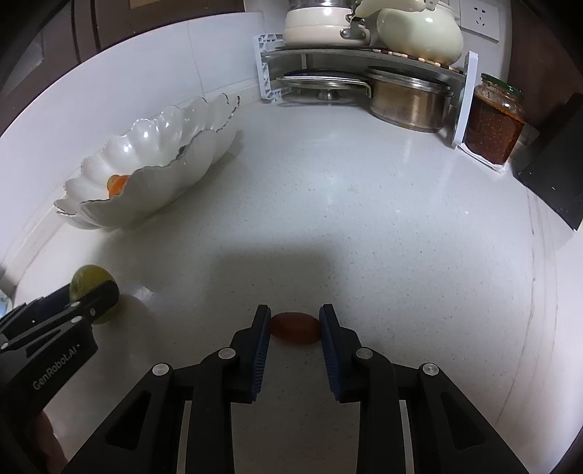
I'm trying to tell which is farther from the camera, the bowl at (x=153, y=197) or the spot at (x=364, y=85).
The spot at (x=364, y=85)

How far does the camera sit from the spot at (x=166, y=207)? Answer in mm.
217 mm

How far is it from the spot at (x=179, y=347) over to the spot at (x=129, y=115)? Answer in mm.
414 mm

How far apart, point to point, are the bowl at (x=153, y=197) and the small reddish-brown oval fruit at (x=294, y=327)? Answer in mm.
165 mm

What is the depth value of the spot at (x=124, y=153)? Answer in mm.
278 mm

i need the depth for the small reddish-brown oval fruit at (x=294, y=327)
Answer in mm.
113 mm

